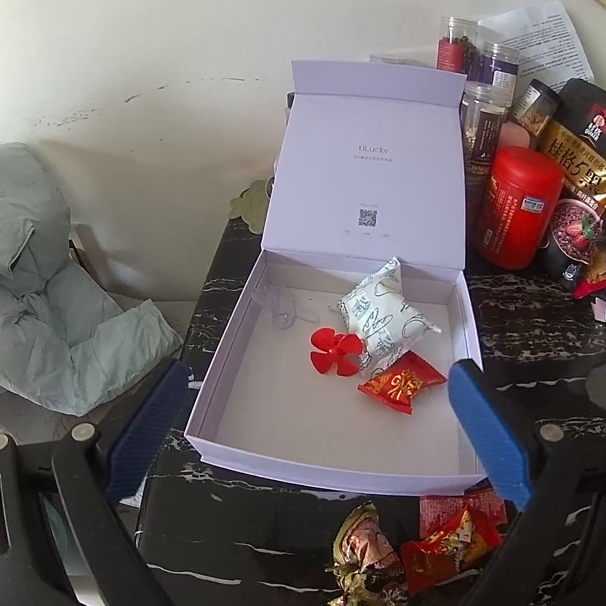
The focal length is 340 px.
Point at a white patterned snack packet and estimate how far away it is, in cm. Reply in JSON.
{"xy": [374, 309], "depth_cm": 31.6}
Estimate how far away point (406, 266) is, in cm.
36.0
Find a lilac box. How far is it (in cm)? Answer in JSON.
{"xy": [368, 186], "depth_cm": 38.3}
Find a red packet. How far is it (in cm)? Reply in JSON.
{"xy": [436, 509], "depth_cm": 21.0}
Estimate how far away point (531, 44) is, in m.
0.396
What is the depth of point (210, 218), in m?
0.677
